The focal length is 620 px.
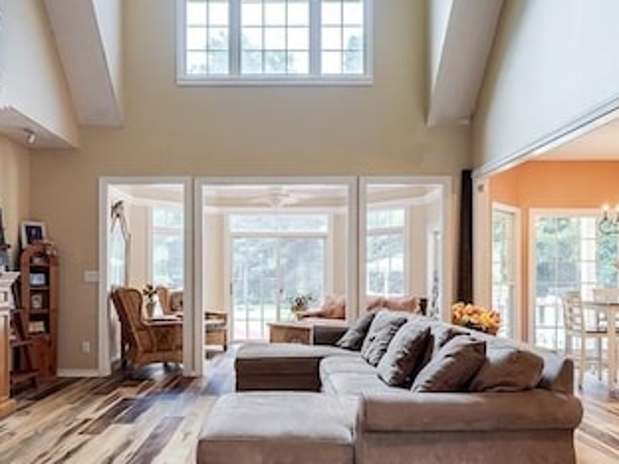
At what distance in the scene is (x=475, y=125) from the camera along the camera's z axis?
6.94m

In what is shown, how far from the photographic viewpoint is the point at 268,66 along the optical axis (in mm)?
7094

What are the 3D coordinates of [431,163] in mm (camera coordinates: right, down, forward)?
(1331, -734, 7057)

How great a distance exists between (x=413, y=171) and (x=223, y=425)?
4.80 m

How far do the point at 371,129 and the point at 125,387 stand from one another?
3.76 metres

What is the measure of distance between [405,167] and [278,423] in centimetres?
467

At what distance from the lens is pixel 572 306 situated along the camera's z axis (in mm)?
6557

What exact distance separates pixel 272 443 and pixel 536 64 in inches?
161

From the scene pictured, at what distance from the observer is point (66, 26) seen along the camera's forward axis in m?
5.95

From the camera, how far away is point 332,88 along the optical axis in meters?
6.97

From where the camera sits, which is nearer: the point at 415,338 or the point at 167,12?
the point at 415,338

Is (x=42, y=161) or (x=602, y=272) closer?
(x=42, y=161)

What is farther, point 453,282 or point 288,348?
point 453,282

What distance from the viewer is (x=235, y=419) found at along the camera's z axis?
285 cm

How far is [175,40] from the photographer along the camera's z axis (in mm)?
6877

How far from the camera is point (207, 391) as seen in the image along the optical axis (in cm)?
577

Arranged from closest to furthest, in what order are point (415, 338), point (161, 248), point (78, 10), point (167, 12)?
1. point (415, 338)
2. point (78, 10)
3. point (167, 12)
4. point (161, 248)

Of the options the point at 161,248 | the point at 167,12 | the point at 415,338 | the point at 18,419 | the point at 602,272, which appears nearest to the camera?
the point at 415,338

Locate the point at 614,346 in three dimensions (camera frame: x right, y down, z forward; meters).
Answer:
(2.90, 1.10, 6.05)

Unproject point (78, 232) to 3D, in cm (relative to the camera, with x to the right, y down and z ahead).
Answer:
(-253, 2, 672)

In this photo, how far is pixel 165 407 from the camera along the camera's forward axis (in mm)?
5068

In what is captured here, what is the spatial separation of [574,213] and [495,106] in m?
2.58

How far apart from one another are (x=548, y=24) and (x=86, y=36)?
4094 mm
